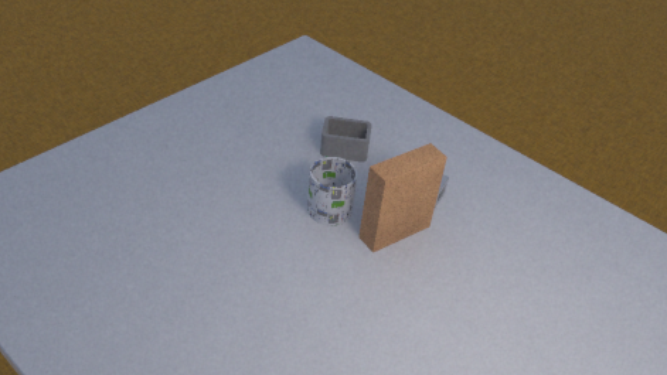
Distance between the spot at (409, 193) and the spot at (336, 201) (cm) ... 13.4
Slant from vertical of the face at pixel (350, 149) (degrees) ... 0
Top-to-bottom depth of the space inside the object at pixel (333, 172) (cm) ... 8.6
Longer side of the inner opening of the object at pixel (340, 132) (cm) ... 8.0
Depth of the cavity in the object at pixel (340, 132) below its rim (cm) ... 4.4
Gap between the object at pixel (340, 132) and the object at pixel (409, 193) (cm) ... 16.8
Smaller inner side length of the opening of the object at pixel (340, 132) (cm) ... 5.3
